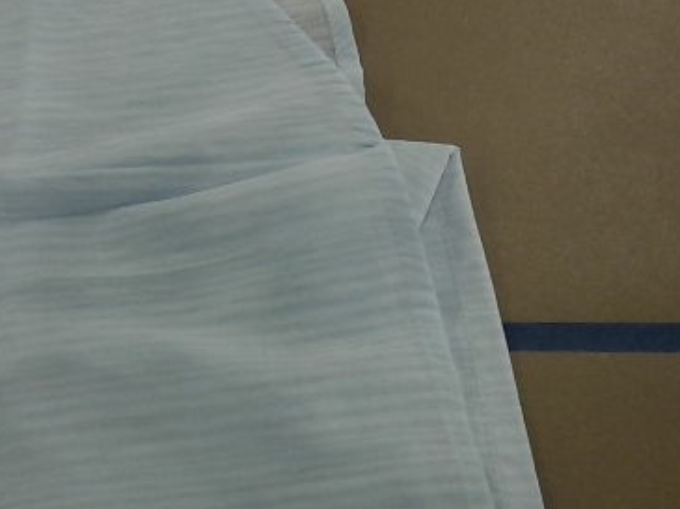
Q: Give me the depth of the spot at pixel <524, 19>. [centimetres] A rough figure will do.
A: 33 centimetres
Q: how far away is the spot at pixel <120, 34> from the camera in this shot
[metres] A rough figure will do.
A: 0.34 metres
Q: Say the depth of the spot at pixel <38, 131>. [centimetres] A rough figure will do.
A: 33 centimetres
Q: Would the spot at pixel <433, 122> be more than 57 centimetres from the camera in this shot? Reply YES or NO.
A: NO
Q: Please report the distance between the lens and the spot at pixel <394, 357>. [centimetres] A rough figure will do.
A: 27 centimetres
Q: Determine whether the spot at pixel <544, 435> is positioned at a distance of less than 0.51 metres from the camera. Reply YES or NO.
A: YES
